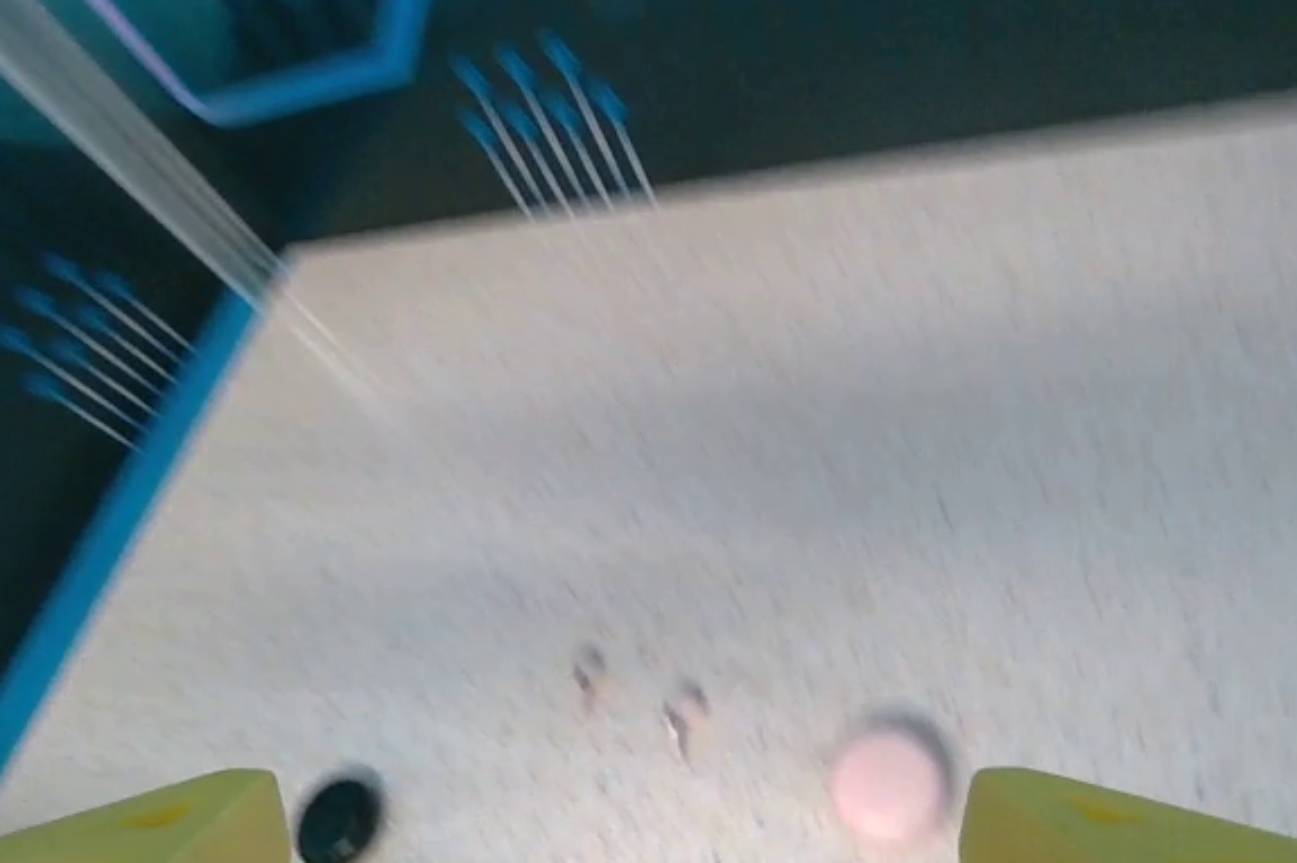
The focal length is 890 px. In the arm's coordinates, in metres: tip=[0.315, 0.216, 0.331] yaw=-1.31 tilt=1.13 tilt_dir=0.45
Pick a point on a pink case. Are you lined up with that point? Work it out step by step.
Pink case: at (889, 778)
Going straight down, the gripper lands: below the image
Offset right in the image: about -0.003 m
Offset up in the image: about 0.094 m
Image right, in the arm's axes = (cos(yaw), sin(yaw)) = (cos(-1.31), sin(-1.31)) = (0.258, -0.966)
Image up, in the arm's axes = (-sin(yaw), cos(yaw)) = (0.966, 0.258)
Move = offset right * image right + offset up * image up = -0.003 * (0.258, -0.966) + 0.094 * (0.966, 0.258) = (0.090, 0.027) m
New position = tip + move = (0.315, 0.216) + (0.090, 0.027) = (0.405, 0.243) m
Distance to move = sqrt(0.090^2 + 0.027^2) = 0.094 m
Lined up (within 0.02 m)? 0.094 >= 0.02, so no
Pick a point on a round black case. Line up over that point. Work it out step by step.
Round black case: at (340, 823)
Going straight down, the gripper lands: below the image
Offset right in the image: about -0.285 m
Offset up in the image: about 0.107 m
Image right, in the arm's axes = (cos(yaw), sin(yaw)) = (cos(-1.31), sin(-1.31)) = (0.258, -0.966)
Image up, in the arm's axes = (-sin(yaw), cos(yaw)) = (0.966, 0.258)
Move = offset right * image right + offset up * image up = -0.285 * (0.258, -0.966) + 0.107 * (0.966, 0.258) = (0.030, 0.303) m
New position = tip + move = (0.315, 0.216) + (0.030, 0.303) = (0.345, 0.519) m
Distance to move = sqrt(0.030^2 + 0.303^2) = 0.304 m
Lined up before moving (within 0.02 m)? 0.304 >= 0.02, so no
